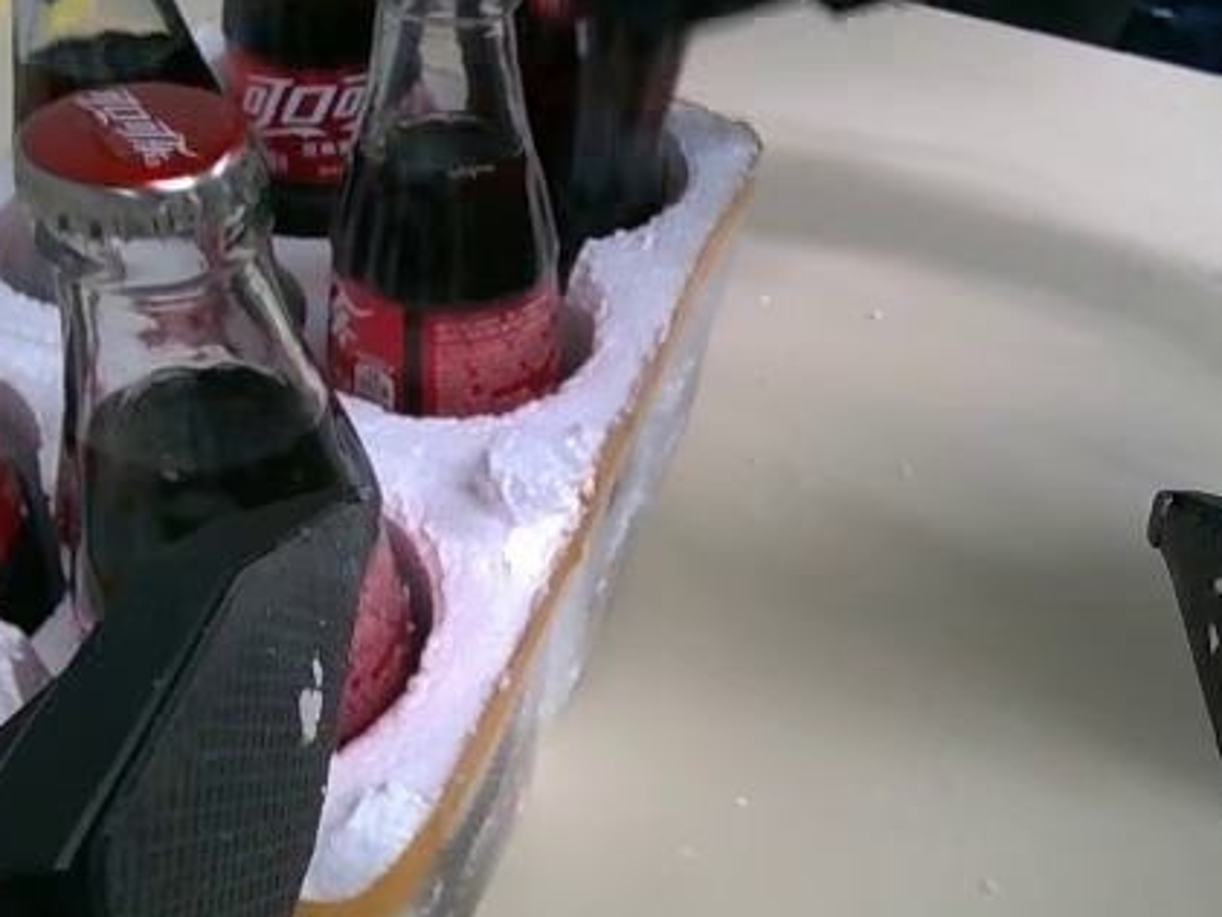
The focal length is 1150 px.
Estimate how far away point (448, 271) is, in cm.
22.8
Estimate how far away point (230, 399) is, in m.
0.157
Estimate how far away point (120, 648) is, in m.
0.069
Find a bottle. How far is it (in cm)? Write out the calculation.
Position in the image: (445, 248)
Opposite edges: (355, 155), (535, 155)
Size in pixels = 535 - 355 = 180 px
Physical size ~ 3.5 cm
Distance = focal length * physical size / size in pixels = 1150 * 3.5 / 180 = 22.4 cm
